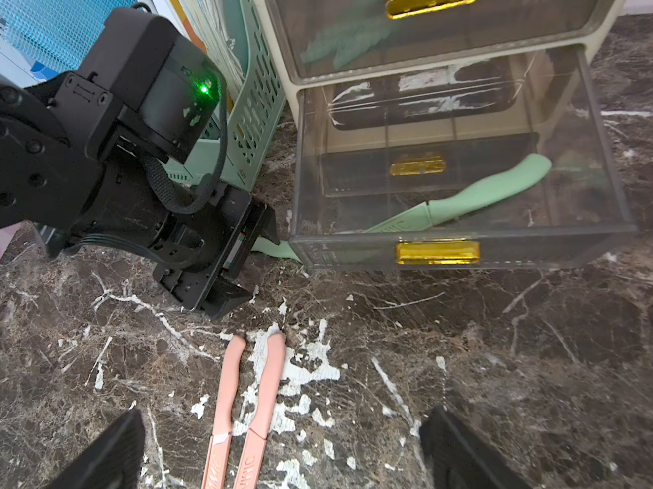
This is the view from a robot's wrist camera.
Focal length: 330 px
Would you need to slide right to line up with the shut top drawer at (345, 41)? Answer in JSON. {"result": true}
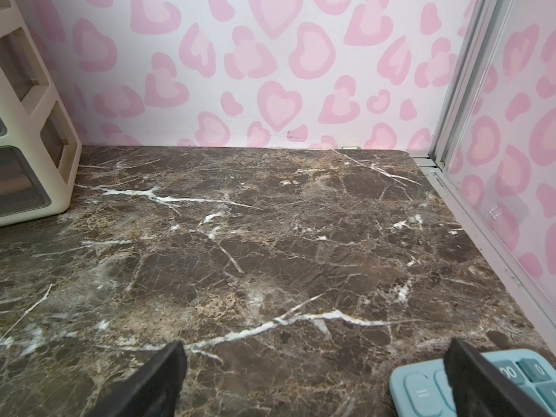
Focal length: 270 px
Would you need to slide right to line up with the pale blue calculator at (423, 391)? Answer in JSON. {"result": true}
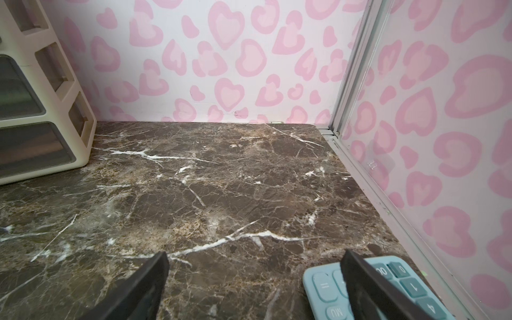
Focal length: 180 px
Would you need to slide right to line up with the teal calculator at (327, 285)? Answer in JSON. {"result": true}
